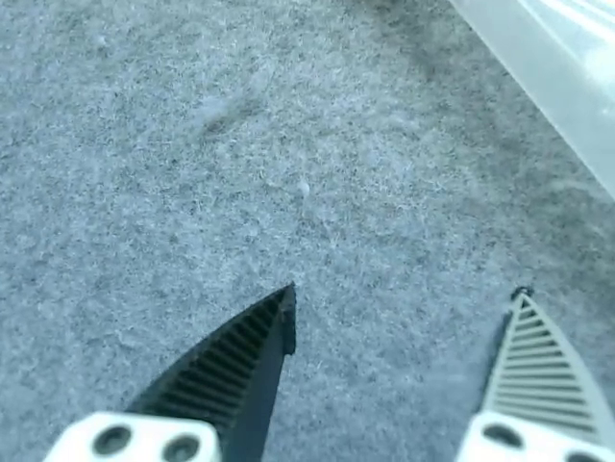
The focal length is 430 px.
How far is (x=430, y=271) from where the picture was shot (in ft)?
0.495

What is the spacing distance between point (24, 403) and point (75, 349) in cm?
3.0

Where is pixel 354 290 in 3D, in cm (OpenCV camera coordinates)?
(1.7, 2.1, 15.5)

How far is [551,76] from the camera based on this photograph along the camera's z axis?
0.508 ft

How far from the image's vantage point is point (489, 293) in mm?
146

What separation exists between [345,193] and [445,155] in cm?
3.9

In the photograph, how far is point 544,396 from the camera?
0.083 m

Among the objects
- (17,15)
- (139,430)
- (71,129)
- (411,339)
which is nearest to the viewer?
(139,430)

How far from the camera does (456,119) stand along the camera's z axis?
0.159 m

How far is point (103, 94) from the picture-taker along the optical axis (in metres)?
0.193

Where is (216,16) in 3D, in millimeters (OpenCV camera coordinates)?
(-39, -92, 188)

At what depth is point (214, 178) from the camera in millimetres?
175

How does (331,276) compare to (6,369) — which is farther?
(6,369)

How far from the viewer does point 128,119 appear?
18.8 centimetres

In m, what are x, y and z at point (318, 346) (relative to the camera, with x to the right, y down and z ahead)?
(0.004, 0.041, 0.154)

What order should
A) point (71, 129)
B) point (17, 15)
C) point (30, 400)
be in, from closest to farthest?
1. point (30, 400)
2. point (71, 129)
3. point (17, 15)

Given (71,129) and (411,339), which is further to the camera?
(71,129)

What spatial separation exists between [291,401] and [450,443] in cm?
5.4

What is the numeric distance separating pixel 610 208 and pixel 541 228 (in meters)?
0.022

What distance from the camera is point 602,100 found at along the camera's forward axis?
0.150 m

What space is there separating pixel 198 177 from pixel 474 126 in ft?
0.352

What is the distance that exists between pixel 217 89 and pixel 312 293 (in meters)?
0.094
